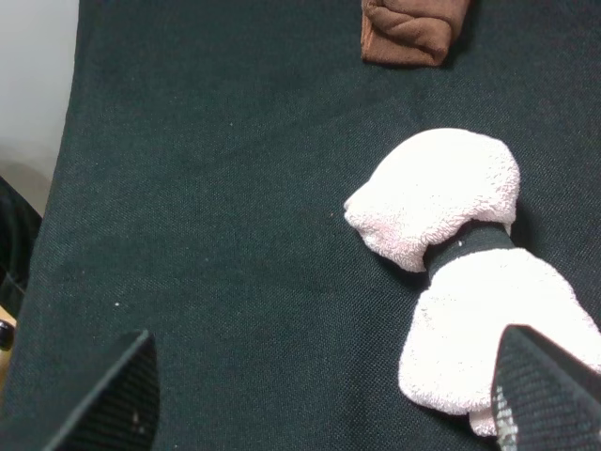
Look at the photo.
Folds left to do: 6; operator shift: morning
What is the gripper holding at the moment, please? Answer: Nothing that can be seen
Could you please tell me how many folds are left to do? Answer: There are 6 folds left to do.
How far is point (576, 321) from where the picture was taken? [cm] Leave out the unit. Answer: 28.4
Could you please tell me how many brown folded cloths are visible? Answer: There is one brown folded cloth visible.
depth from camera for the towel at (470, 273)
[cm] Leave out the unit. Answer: 30.5
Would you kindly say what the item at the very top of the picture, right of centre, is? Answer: A folded brown cloth
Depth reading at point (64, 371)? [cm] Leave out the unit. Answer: 38.1
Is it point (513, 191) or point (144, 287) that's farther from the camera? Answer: point (144, 287)
